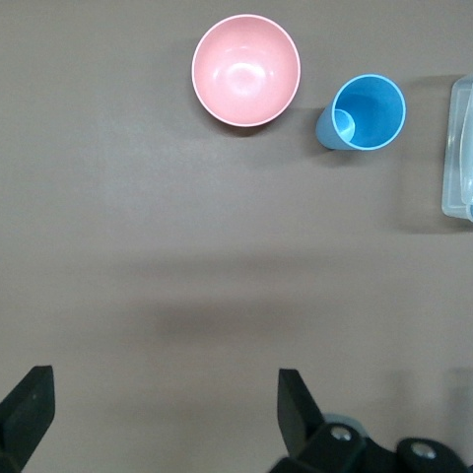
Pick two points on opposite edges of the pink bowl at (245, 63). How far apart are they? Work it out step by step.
Physical size ~ 13.5 cm
Edge pixels: (192, 70), (300, 70)
Apparent size = 300 - 192 = 108 px
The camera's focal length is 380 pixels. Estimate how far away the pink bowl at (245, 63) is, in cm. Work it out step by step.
Depth = focal length * physical size / apparent size = 380 * 13.5 / 108 = 47.5 cm
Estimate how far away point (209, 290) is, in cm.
55.5
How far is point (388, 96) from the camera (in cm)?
43.3
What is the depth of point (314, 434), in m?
0.109
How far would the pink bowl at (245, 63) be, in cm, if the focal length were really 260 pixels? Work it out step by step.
Depth = focal length * physical size / apparent size = 260 * 13.5 / 108 = 32.5 cm
